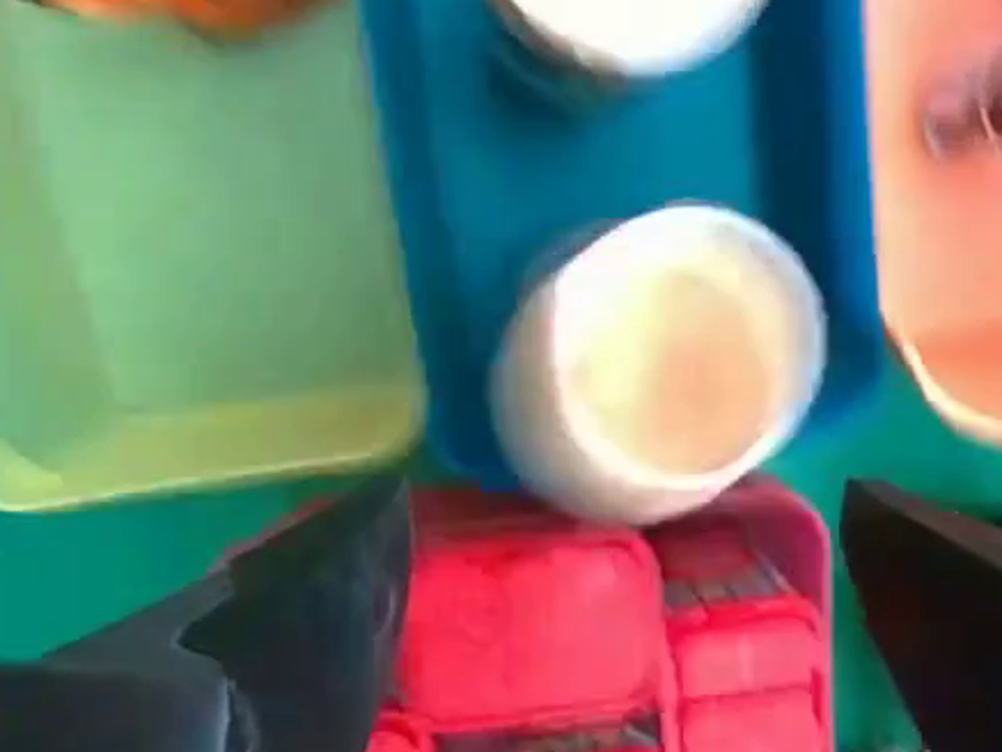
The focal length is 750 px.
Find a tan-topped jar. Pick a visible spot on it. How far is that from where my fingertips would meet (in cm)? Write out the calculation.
Where the fingertips would meet: at (638, 505), depth: about 10.9 cm
Tan-topped jar: at (659, 361), depth: about 14.7 cm
Ahead = object depth - fingertip depth = 14.7 - 10.9 = 3.8 cm
Right of the fingertips: about 0.8 cm
Down from the fingertips: about -2.2 cm
Total distance = sqrt(ahead^2 + right^2 + down^2) = sqrt(3.8^2 + 0.8^2 + (-2.2)^2) = 4.5 cm
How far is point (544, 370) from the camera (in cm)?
14.6
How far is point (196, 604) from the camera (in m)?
0.067
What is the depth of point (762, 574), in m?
0.207
